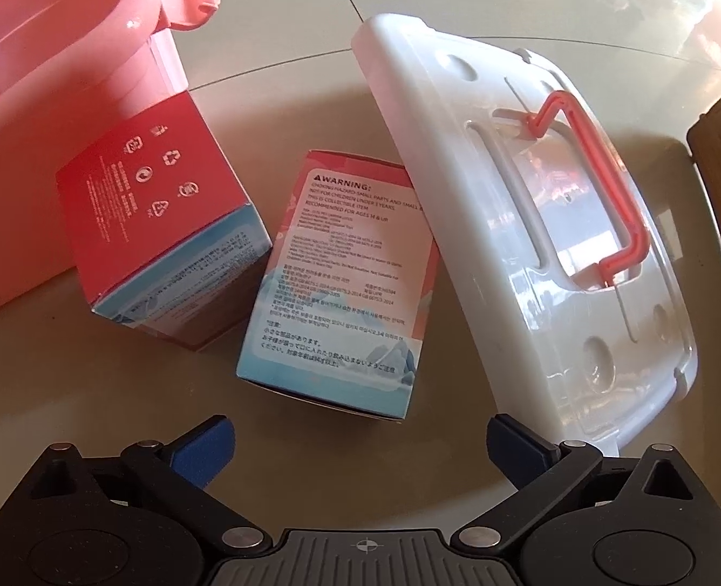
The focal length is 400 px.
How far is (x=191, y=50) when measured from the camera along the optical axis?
0.25 metres

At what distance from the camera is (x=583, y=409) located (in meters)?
0.14

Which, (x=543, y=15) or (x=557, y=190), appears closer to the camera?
(x=557, y=190)

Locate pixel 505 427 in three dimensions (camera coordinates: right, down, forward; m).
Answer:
(0.044, 0.040, 0.110)

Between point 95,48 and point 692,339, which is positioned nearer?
point 95,48

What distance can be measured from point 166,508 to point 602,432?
0.526 ft

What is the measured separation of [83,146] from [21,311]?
5.30 inches

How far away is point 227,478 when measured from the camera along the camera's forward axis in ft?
0.56

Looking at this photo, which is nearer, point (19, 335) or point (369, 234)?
point (369, 234)

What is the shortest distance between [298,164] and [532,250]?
135mm

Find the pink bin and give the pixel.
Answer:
(31, 109)

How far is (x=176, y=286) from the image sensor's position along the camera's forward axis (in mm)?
132

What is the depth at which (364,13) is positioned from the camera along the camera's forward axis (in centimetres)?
26.7

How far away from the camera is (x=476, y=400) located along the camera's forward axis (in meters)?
0.19

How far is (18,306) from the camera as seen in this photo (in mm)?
184

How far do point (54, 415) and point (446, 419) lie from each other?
21.4 cm

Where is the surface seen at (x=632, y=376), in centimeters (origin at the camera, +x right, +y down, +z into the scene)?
(13.5, 3.9, 16.3)

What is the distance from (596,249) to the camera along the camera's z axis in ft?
0.61
